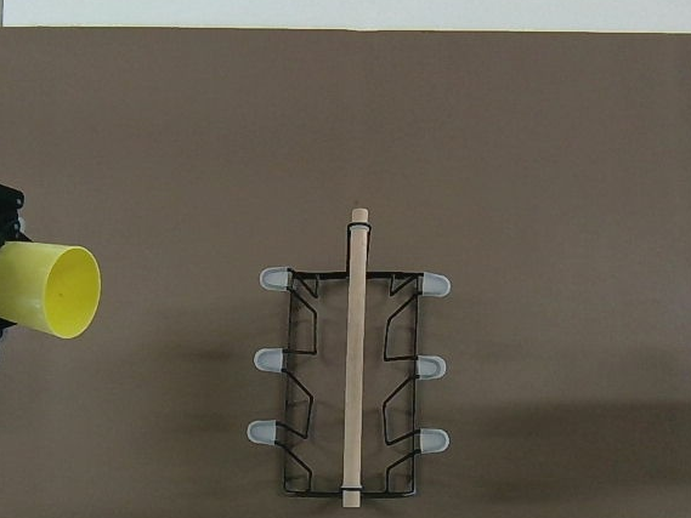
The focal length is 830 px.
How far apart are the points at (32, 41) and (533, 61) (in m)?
0.539
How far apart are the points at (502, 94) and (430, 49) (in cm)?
9.2
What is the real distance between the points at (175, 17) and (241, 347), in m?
0.371
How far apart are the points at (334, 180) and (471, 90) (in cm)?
17.6
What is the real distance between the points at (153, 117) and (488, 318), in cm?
41.7
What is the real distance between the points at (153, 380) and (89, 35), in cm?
38.2
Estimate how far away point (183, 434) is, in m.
0.851
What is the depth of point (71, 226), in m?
0.880
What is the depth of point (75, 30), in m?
0.894
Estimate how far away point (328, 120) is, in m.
0.887
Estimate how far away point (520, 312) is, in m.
0.873
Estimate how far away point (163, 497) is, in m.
0.844
